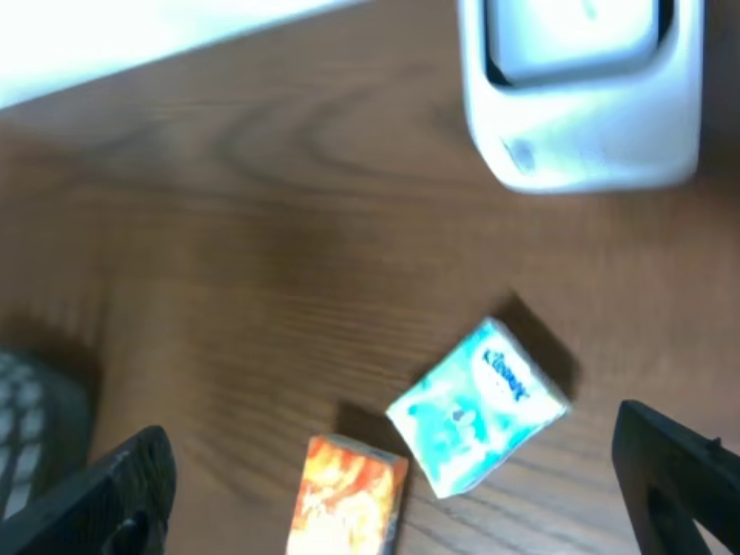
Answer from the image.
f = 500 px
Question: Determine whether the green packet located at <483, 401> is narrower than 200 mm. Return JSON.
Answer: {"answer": true}

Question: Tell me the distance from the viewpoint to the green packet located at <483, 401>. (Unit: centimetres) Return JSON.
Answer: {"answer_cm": 22.8}

